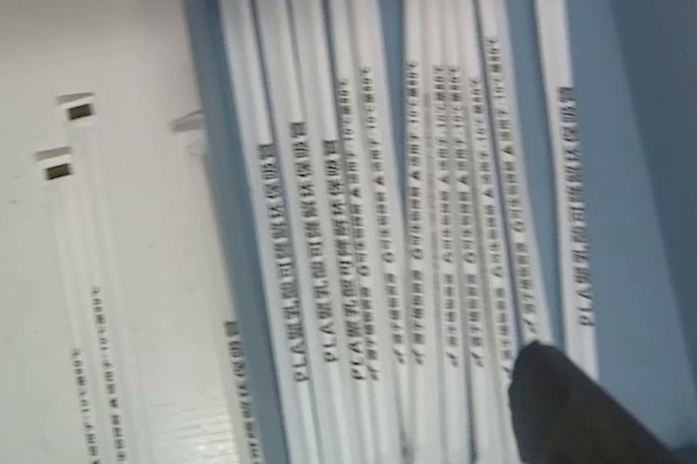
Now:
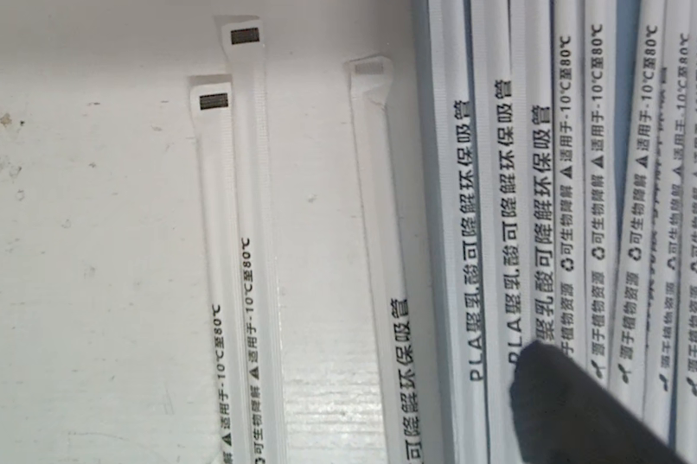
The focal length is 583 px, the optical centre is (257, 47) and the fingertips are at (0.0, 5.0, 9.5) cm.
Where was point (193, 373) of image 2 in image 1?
[63, 411]
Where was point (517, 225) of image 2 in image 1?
[321, 243]
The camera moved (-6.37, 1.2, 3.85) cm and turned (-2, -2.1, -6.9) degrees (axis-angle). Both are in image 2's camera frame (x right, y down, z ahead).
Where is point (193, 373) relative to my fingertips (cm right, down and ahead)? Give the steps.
In image 1: (63, 411)
Lens distortion: small
Without the rotation = (63, 411) rotated by (2, 2.1, 6.9) degrees = (50, 355)
Disparity in x = 50 - 193 = -143 px
Pixels from centre = 50 - 257 = -207 px
Depth = (focal length × move right - pixels from centre × move ahead) / disparity = (583 × (-6.37) - (-207) × 3.85) / (-143) = (-3713.71 - (-796.95)) / (-143) = -2916.76 / (-143) = 20.4 cm
Right of the camera ≈ -2.2 cm
Down from the camera ≈ 10.8 cm
From the fingertips = (right, down, depth) - fingertips = (-2.2, 10.8, 20.4) - (0.0, 5.0, 9.5) = (-2.2, 5.8, 10.9) cm
Would closing now pinch that exact spot? no
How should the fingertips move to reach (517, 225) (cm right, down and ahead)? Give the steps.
In image 1: (321, 243)
Lens distortion: small
Without the rotation = (321, 243) rotated by (2, 2.1, 6.9) degrees = (319, 229)
Disparity in x = 319 - 517 = -198 px
Pixels from centre = 319 - 257 = 62 px
Depth = (focal length × move right - pixels from centre × move ahead) / disparity = (583 × (-6.37) - 62 × 3.85) / (-198) = (-3713.71 - 238.7) / (-198) = -3952.41 / (-198) = 20.0 cm
Right of the camera ≈ 8.9 cm
Down from the camera ≈ 5.7 cm
From the fingertips = (right, down, depth) - fingertips = (8.9, 5.7, 20.0) - (0.0, 5.0, 9.5) = (8.9, 0.7, 10.5) cm
Would closing now pinch that exact spot? no
